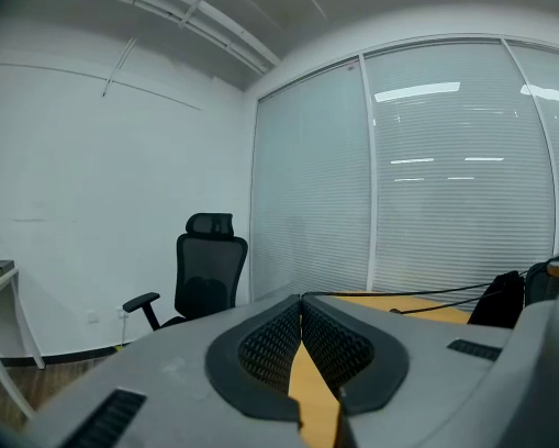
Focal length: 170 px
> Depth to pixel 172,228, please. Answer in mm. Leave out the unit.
1130
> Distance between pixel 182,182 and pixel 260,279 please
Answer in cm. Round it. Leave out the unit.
103
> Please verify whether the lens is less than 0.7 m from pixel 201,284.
nope
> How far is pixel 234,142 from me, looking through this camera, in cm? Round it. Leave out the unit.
148
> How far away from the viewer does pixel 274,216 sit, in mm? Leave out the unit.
1322
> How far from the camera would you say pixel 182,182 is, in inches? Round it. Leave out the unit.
46
